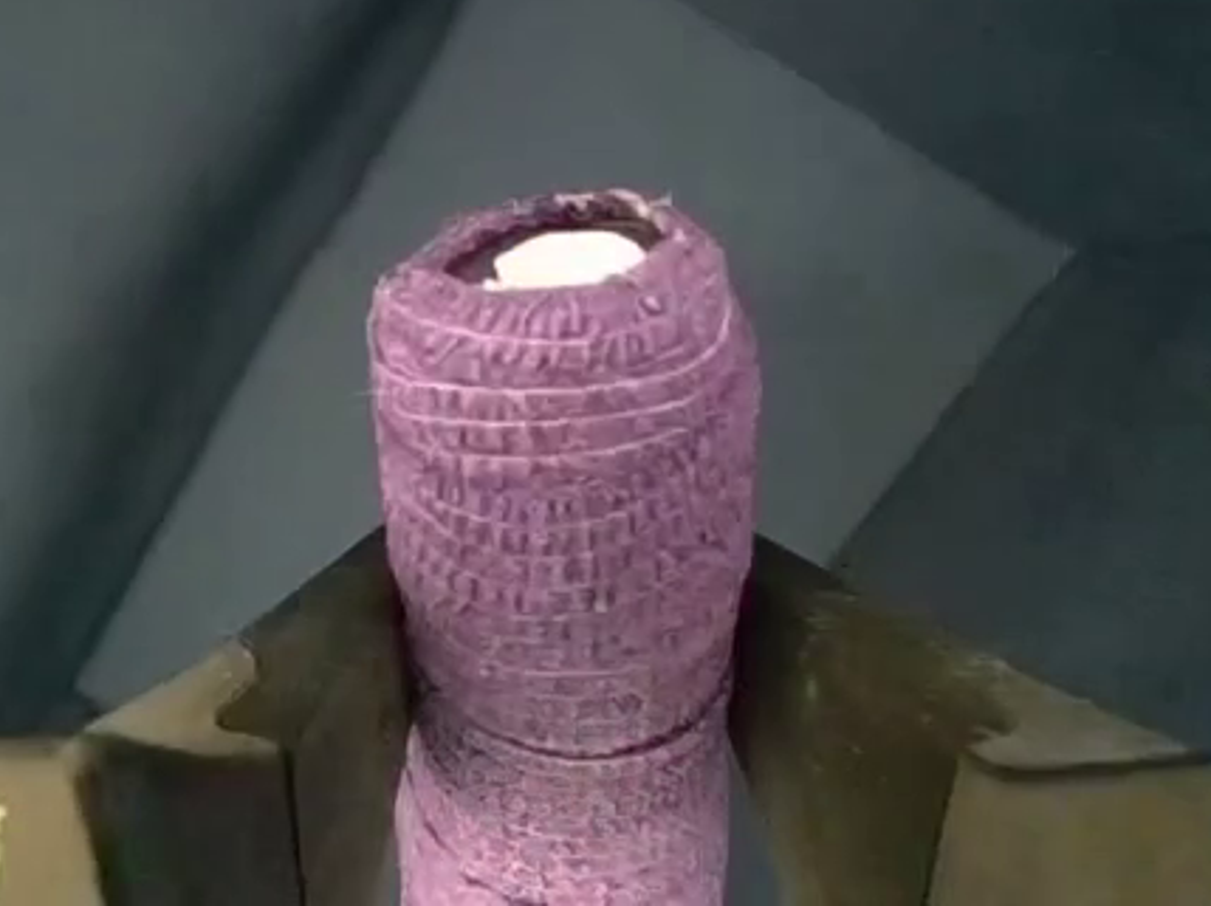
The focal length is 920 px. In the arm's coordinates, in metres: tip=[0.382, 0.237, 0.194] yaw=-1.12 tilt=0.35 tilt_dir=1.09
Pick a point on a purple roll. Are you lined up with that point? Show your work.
Purple roll: at (560, 455)
Where the gripper would land: (571, 566)
Offset right in the image ≈ 0.004 m
Offset up in the image ≈ 0.017 m
Image right, in the arm's axes = (cos(yaw), sin(yaw)) = (cos(-1.12), sin(-1.12)) = (0.436, -0.900)
Image up, in the arm's axes = (-sin(yaw), cos(yaw)) = (0.900, 0.436)
Move = offset right × image right + offset up × image up = 0.004 × (0.436, -0.900) + 0.017 × (0.900, 0.436) = (0.017, 0.004) m
Goal = tip + move = (0.382, 0.237) + (0.017, 0.004) = (0.399, 0.241) m
Length of the move = √(0.017² + 0.004²) = 0.017 m
Lined up (within 0.02 m)? 0.017 < 0.02, so yes
